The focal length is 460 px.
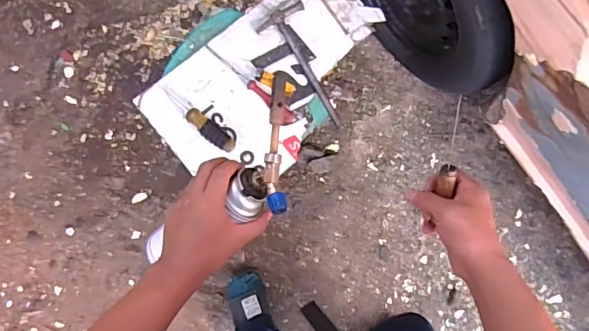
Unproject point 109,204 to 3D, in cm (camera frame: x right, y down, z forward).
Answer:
(-51.2, 10.8, 128.6)

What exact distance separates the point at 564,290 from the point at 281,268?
0.839m

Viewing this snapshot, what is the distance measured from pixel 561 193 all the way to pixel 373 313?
57.8 centimetres

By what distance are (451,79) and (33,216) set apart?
1.142m

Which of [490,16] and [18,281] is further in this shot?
[18,281]

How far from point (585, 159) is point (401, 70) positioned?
612 mm

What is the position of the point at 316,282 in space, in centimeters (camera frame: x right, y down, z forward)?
(6.1, 32.8, 129.9)

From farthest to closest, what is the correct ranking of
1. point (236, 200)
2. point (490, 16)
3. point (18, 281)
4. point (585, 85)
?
1. point (18, 281)
2. point (490, 16)
3. point (585, 85)
4. point (236, 200)

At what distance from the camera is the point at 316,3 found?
34.83 inches

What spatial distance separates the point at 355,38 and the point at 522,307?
1.967ft

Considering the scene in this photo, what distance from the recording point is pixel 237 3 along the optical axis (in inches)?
51.98

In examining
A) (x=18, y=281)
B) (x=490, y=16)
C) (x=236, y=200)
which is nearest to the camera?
(x=236, y=200)

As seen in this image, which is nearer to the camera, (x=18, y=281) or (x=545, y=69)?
(x=545, y=69)

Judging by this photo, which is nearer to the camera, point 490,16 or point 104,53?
point 490,16

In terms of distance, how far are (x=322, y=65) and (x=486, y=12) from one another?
32.4 cm

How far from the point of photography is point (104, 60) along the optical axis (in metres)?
1.288

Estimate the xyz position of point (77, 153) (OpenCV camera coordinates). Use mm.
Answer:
(-602, -33, 1287)

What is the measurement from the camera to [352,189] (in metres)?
1.320

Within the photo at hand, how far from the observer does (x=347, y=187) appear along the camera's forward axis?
1.320m

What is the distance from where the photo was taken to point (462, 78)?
1050 mm

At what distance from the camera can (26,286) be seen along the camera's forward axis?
1.241 meters

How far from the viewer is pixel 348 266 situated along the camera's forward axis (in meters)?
1.305

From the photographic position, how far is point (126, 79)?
1316 millimetres
